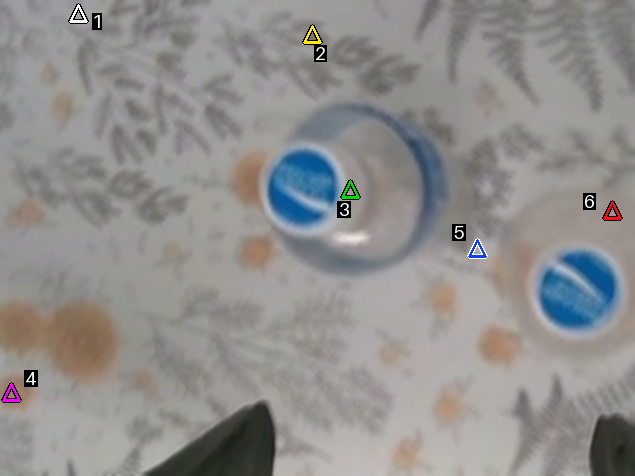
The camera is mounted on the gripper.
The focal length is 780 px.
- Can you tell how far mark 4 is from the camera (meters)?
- 0.486 metres.
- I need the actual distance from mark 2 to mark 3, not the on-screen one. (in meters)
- Close to 0.190 metres.
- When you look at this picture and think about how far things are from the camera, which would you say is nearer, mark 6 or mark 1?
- I'd say mark 6.
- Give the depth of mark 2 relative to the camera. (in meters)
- 0.419 metres from the camera.
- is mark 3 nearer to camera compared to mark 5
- yes
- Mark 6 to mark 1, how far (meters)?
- It comes to 0.304 metres.
